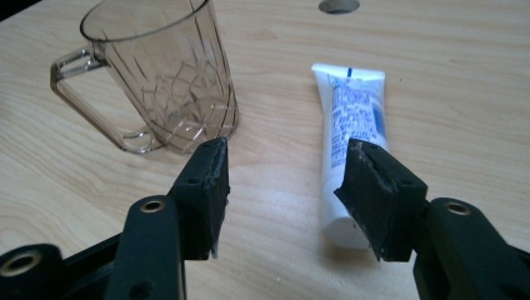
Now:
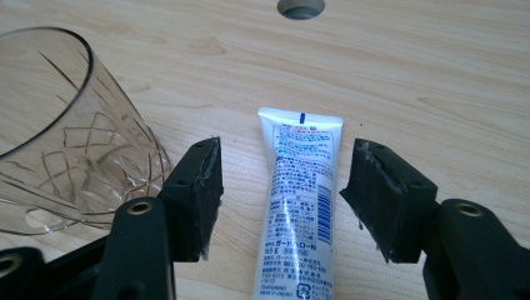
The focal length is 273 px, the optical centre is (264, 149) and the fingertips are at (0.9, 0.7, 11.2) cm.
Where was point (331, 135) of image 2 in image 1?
[376, 85]
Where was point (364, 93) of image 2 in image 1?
[401, 58]
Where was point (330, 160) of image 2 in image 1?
[377, 103]
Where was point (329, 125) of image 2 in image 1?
[373, 78]
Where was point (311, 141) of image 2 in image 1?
[358, 90]
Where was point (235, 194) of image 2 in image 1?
[295, 129]
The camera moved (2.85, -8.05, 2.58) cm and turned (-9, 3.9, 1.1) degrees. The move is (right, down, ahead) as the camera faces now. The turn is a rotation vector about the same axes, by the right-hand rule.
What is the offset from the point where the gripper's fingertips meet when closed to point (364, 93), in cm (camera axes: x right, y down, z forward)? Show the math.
Match in image 1: (401, 58)
Lens distortion: small
Without the rotation = (401, 58) rotated by (9, -3.9, -1.1) degrees = (385, 9)
Parallax in y = 9 − 93 = -84 px
Pixels from centre = 9 − 149 = -140 px
Depth = (focal length × move down − pixels from centre × move ahead) ÷ parallax = (273 × (-8.05) − (-140) × 2.58) ÷ (-84) = (-2197.65 − (-361.2)) ÷ (-84) = -1836.45 ÷ (-84) = 21.9 cm
Right of the camera = (x − centre x) × depth ÷ focal length = (364 − 264) × 21.9 ÷ 273 = 8.0 cm
Down from the camera = (y − centre y) × depth ÷ focal length = (93 − 149) × 21.9 ÷ 273 = -4.5 cm
Offset = (right, down, depth) − fingertips = (8.0, -4.5, 21.9) − (0.9, 0.7, 11.2) = (7.1, -5.2, 10.7) cm
Is that point where the fingertips would close? no
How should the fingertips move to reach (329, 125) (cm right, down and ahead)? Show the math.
Match in image 1: (373, 78)
Lens distortion: small
Without the rotation = (373, 78) rotated by (9, -3.9, -1.1) degrees = (356, 30)
Parallax in y = 30 − 125 = -95 px
Pixels from centre = 30 − 149 = -119 px
Depth = (focal length × move down − pixels from centre × move ahead) ÷ parallax = (273 × (-8.05) − (-119) × 2.58) ÷ (-95) = (-2197.65 − (-307.02)) ÷ (-95) = -1890.63 ÷ (-95) = 19.9 cm
Right of the camera = (x − centre x) × depth ÷ focal length = (329 − 264) × 19.9 ÷ 273 = 4.7 cm
Down from the camera = (y − centre y) × depth ÷ focal length = (125 − 149) × 19.9 ÷ 273 = -1.7 cm
Offset = (right, down, depth) − fingertips = (4.7, -1.7, 19.9) − (0.9, 0.7, 11.2) = (3.8, -2.4, 8.7) cm
Is that point where the fingertips would close? no
